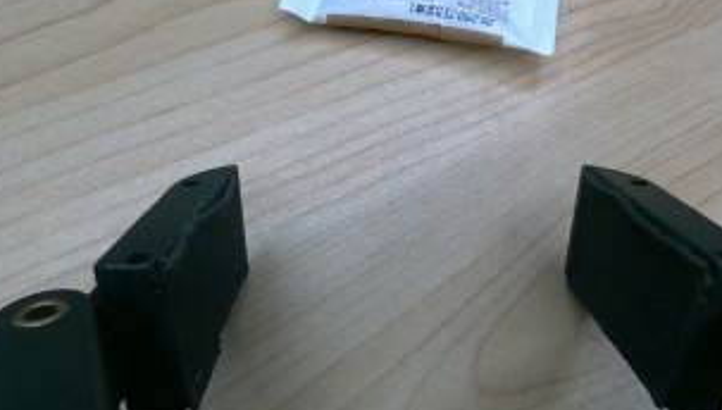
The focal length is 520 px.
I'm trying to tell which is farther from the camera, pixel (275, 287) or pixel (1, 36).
pixel (1, 36)
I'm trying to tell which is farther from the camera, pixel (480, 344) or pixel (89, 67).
pixel (89, 67)
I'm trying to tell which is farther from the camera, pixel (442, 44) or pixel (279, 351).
pixel (442, 44)
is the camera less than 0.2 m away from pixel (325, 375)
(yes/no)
yes
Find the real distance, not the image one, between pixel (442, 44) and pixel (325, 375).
0.085 m
